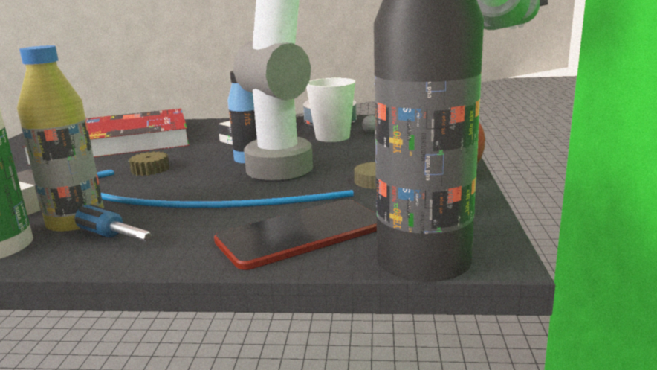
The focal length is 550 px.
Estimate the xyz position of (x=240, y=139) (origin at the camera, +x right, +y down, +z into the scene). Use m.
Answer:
(-0.112, -0.058, 0.700)

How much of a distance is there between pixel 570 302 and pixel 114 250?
2.509 ft

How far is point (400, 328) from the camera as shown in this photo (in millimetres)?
1490

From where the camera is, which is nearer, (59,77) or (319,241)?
(319,241)

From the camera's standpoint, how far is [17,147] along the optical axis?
32.96 inches

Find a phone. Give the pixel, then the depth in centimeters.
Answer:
(295, 234), 48.5 centimeters

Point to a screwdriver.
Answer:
(106, 223)

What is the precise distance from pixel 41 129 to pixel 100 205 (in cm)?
9.5

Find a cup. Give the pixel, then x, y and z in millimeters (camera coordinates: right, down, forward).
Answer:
[331,107], at (5, -107, 762)

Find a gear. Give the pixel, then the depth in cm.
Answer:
(149,163), 67.9 cm

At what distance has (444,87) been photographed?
1.196 feet

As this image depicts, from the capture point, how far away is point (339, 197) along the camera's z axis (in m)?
0.58

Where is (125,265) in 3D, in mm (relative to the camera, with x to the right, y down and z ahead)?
(-170, 67, 461)

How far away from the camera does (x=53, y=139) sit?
50.3 cm

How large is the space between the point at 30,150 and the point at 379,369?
1.04 metres

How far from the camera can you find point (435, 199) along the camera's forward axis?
0.39m

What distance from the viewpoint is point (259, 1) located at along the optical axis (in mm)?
599

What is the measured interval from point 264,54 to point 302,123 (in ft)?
1.01

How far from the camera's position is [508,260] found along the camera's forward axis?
1.442 ft

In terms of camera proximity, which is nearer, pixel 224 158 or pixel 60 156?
pixel 60 156

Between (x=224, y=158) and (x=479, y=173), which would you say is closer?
(x=479, y=173)
